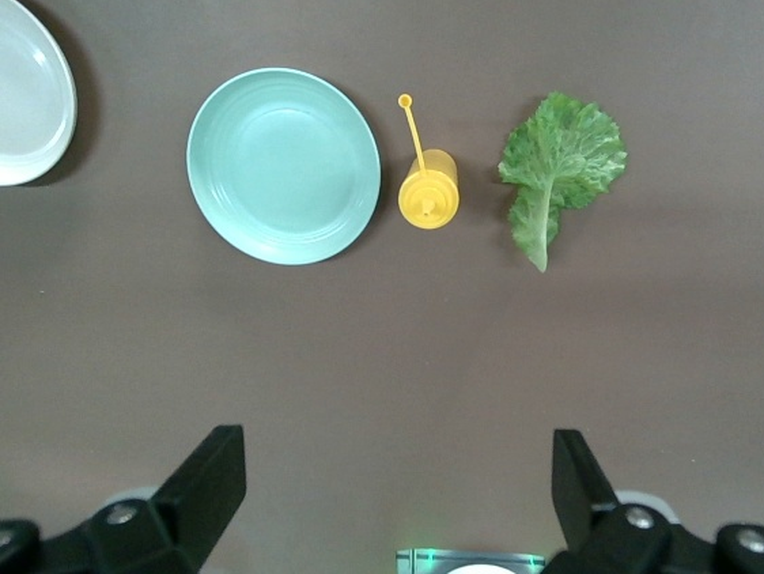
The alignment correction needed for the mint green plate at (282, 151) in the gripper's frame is 5.8 inches to the left and 4.6 inches up.
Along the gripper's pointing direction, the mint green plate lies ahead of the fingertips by 15.7 inches.
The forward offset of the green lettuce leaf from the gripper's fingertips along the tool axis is 14.6 inches.
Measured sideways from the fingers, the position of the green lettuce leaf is 5.4 inches to the right.
